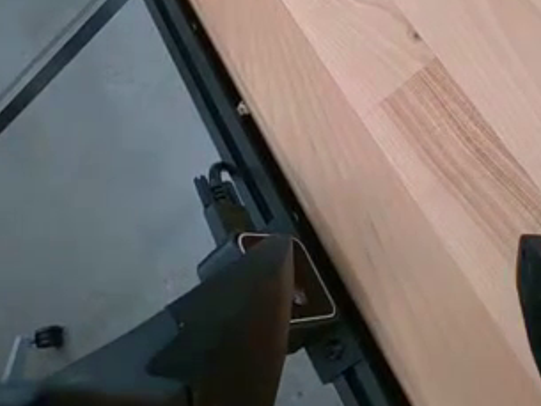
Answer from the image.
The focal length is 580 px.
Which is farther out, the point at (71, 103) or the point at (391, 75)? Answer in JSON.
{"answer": "point at (71, 103)"}
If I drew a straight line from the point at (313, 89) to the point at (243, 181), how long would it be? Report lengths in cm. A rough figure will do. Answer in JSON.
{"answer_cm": 6}
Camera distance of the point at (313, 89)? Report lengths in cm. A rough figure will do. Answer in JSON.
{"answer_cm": 30}
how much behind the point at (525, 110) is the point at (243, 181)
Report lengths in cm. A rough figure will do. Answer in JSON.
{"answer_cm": 8}
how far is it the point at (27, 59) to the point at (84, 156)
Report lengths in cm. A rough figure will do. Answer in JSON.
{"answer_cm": 50}
